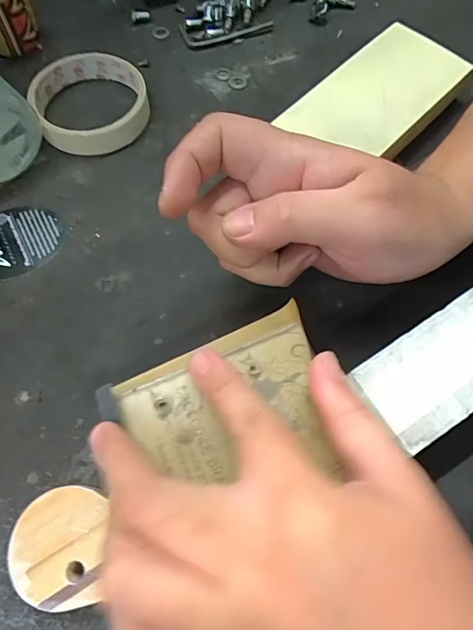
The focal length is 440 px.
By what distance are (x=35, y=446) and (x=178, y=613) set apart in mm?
129

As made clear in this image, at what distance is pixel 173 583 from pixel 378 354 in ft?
0.459

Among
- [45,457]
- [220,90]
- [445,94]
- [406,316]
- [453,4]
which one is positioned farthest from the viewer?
[453,4]

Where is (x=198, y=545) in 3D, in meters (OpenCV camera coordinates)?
(-0.013, 0.081, 0.152)

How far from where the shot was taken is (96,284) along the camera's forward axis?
279 mm

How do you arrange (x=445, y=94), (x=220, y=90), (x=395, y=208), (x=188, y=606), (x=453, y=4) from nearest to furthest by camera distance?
(x=188, y=606), (x=395, y=208), (x=445, y=94), (x=220, y=90), (x=453, y=4)

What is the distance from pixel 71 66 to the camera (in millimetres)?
339

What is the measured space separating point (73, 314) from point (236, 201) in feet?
0.420

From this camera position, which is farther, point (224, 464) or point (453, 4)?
point (453, 4)

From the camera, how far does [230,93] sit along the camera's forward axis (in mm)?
353

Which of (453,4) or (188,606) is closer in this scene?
(188,606)

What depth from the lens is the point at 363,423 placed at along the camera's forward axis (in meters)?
0.189

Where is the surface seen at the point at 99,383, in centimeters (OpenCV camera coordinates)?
(-7.9, 4.0, 25.2)

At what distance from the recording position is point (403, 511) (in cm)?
15.6

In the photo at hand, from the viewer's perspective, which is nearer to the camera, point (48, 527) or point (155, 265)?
point (48, 527)

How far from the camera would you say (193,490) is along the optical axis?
167 millimetres

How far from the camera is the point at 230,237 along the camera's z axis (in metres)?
0.209

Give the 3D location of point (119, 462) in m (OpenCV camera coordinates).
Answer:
(-0.048, 0.060, 0.179)

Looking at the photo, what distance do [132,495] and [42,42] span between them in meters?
0.386

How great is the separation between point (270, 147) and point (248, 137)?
11 mm

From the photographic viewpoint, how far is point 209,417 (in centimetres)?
21.9

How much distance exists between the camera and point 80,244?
29.1 cm

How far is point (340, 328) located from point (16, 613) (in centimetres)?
22.4
